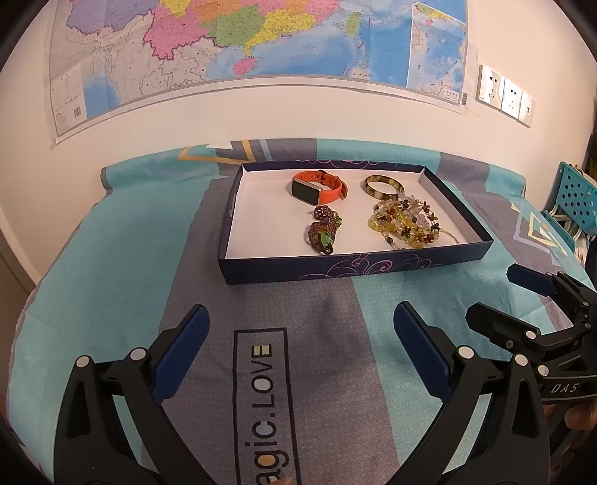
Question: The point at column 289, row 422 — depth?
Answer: 4.4 in

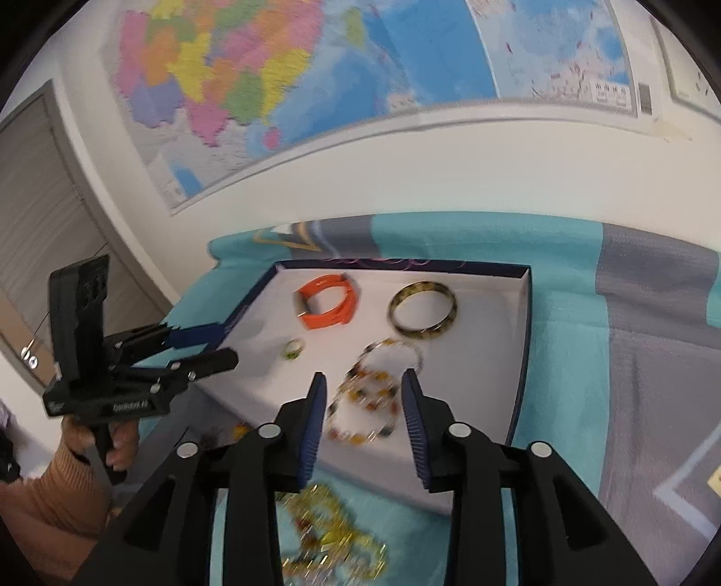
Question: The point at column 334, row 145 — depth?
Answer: 10.9 in

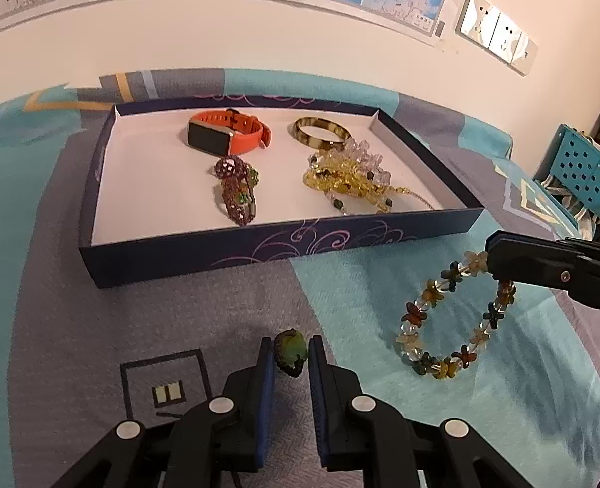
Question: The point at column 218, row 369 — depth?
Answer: 4.9 in

